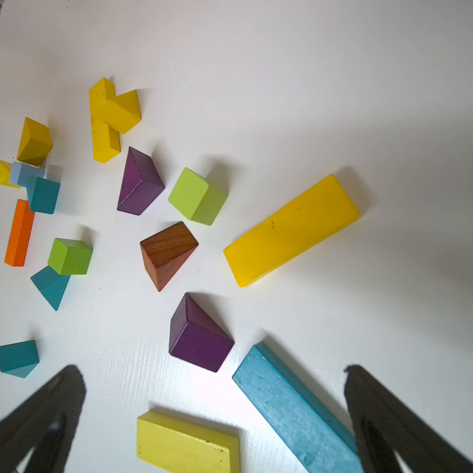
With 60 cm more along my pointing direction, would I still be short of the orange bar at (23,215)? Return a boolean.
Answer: False
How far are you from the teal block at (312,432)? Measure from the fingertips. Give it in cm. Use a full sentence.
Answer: The distance separating the teal block at (312,432) from the fingertips is 10.2 cm.
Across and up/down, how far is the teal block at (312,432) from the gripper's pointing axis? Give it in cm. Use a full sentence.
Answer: The alignment correction needed for the teal block at (312,432) in the gripper's own frame is 5.9 cm to the right and 7.9 cm down.
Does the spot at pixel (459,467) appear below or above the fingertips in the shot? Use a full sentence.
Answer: The spot at pixel (459,467) appears below the fingertips in the shot.
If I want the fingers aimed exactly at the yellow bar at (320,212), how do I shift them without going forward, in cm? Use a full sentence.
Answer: In the plane perpendicular to the gripper's axis, the tool must move to align with the yellow bar at (320,212) by 6.8 cm to the right and 2.3 cm up.
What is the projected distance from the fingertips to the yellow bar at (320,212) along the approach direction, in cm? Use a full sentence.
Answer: The approach depth from the fingertips to the yellow bar at (320,212) is about 9.3 cm.
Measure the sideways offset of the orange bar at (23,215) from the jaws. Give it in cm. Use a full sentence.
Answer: To line the gripper up with the orange bar at (23,215), it needs to move 26.1 cm to the left.
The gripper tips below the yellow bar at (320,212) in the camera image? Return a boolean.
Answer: True.
